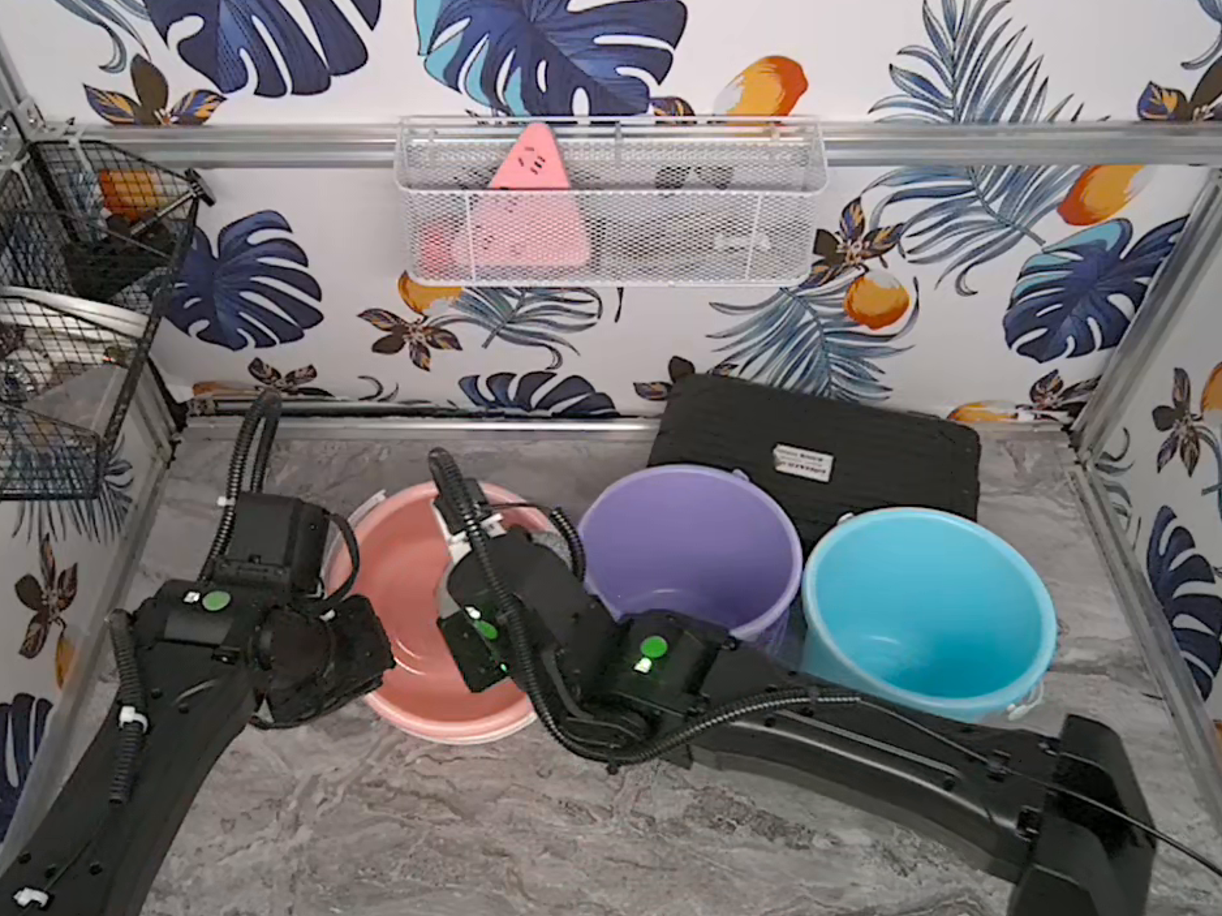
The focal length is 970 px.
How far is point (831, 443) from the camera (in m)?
1.122
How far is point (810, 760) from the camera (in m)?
0.503
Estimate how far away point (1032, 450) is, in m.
1.226
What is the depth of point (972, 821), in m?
0.467
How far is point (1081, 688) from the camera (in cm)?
101.0
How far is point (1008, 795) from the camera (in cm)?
46.9
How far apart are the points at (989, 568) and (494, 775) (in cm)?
50.4
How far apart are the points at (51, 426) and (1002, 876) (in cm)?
70.8
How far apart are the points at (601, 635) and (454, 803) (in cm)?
40.2
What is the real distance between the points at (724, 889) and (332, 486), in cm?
64.8
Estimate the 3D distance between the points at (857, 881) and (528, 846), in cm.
30.3
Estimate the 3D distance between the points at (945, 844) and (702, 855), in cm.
38.0
